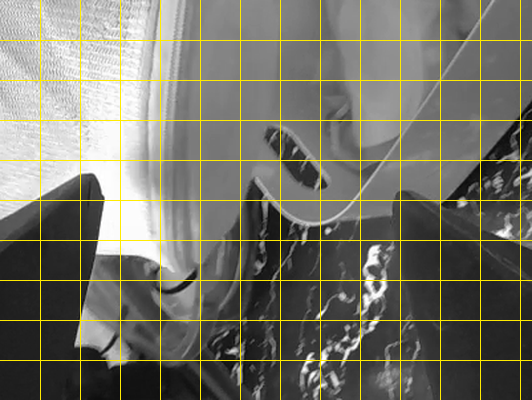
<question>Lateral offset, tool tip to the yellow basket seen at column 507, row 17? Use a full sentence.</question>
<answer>The TCP must translate sideways to align with the yellow basket seen at column 507, row 17, by 129 millimetres right.</answer>
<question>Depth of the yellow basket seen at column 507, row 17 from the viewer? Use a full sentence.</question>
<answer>The yellow basket seen at column 507, row 17 appears at a camera distance of 251 millimetres.</answer>
